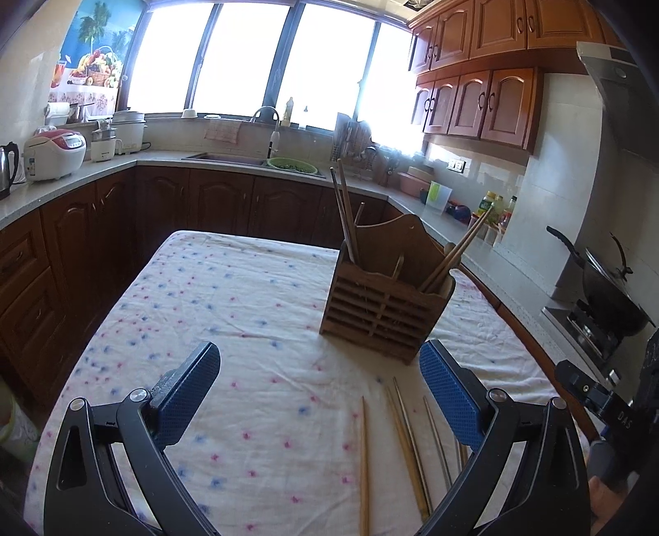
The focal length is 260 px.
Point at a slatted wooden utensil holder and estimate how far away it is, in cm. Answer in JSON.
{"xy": [371, 309], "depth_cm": 31.1}
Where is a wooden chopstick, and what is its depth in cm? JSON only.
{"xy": [365, 480], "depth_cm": 17.3}
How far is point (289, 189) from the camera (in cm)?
124.7
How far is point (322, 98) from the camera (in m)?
1.617
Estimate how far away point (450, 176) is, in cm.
154.7
